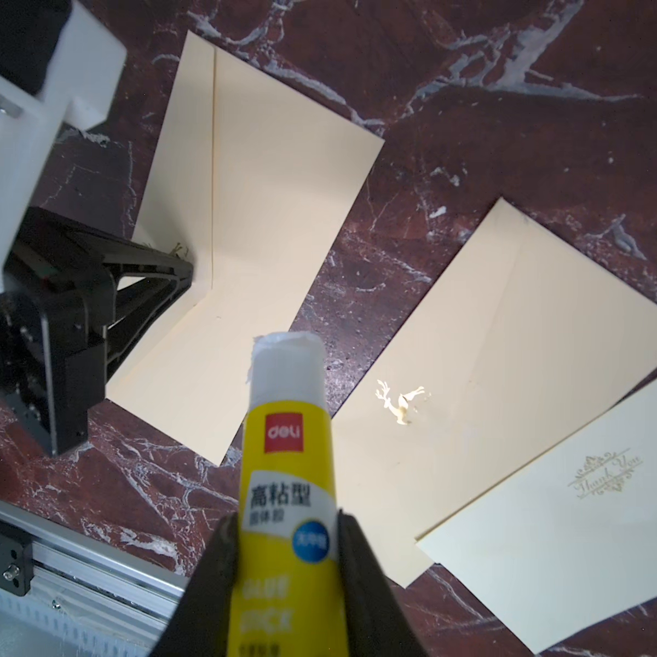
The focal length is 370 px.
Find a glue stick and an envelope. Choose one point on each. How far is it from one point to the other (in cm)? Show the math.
Glue stick: pixel (288, 596), depth ≈ 7.0 cm
Envelope: pixel (529, 338), depth ≈ 19.2 cm
Difference in the image plane ≈ 13.3 cm
Depth difference = 19.2 - 7.0 = 12.2 cm
Straight-line distance = √(difference in the image plane² + depth difference²) = √(13.3² + 12.2²) = 18.0 cm
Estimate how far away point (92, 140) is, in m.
0.215
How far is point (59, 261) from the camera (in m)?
0.131
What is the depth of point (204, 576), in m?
0.071
